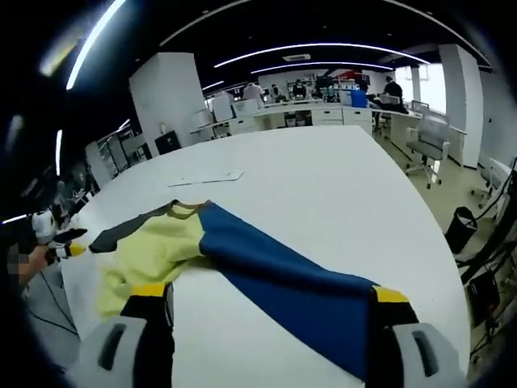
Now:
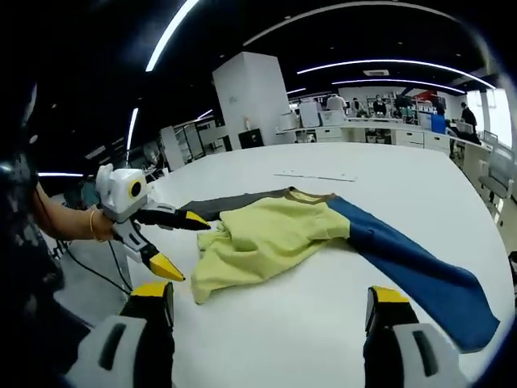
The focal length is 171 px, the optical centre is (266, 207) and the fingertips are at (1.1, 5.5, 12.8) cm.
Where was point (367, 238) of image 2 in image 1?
[219, 255]
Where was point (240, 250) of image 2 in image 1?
[122, 281]
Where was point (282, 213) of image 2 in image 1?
[158, 234]
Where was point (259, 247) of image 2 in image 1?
[126, 278]
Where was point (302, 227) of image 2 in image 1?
[166, 249]
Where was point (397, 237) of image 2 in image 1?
[259, 246]
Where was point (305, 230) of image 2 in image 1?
[168, 253]
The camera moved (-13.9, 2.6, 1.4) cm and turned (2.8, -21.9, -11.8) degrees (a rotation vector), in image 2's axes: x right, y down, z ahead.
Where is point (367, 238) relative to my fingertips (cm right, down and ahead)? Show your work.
In image 1: (219, 255)
Lens distortion: too large to triangulate
Depth ≈ 21.7 cm
Right of the camera ≈ 14.7 cm
Down from the camera ≈ 4.6 cm
From the fingertips = (right, down, depth) - fingertips = (14.7, 4.6, 21.7) - (1.1, 5.5, 12.8) = (13.6, -0.9, 8.9) cm
Would the fingertips close on that exact spot? no
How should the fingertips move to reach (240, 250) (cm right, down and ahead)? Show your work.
In image 1: (122, 281)
Lens distortion: too large to triangulate
Depth ≈ 25.6 cm
Right of the camera = (x - centre x) · depth / focal length = (240 - 266) · 25.6 / 171 = -3.9 cm
Down from the camera = (y - centre y) · depth / focal length = (250 - 207) · 25.6 / 171 = 6.4 cm
From the fingertips = (right, down, depth) - fingertips = (-3.9, 6.4, 25.6) - (1.1, 5.5, 12.8) = (-5.0, 0.9, 12.8) cm
Would the fingertips close on that exact spot? no
